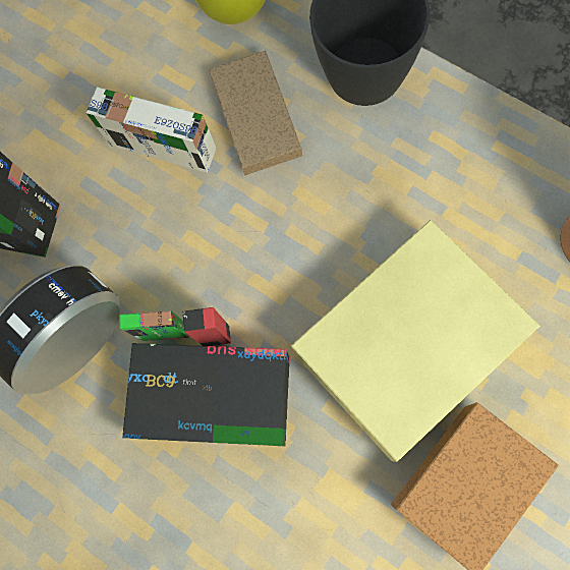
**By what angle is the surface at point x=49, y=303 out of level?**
21 deg

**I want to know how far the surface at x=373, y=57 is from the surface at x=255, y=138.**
0.110 m

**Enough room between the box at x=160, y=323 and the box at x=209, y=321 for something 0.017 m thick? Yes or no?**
No

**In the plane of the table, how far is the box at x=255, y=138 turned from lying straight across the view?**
72 deg

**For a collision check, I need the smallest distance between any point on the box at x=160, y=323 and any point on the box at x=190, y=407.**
0.007 m

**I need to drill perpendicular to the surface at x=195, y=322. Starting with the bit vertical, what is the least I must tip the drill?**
0 deg

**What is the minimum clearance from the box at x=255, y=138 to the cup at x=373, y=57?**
0.034 m

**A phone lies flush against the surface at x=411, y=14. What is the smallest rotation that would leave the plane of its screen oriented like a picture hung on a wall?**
8 deg

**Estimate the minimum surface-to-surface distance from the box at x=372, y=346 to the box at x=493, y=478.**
0.007 m

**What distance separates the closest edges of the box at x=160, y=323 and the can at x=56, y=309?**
0.011 m

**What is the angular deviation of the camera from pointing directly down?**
14 deg

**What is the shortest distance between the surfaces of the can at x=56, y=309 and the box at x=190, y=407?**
0.023 m

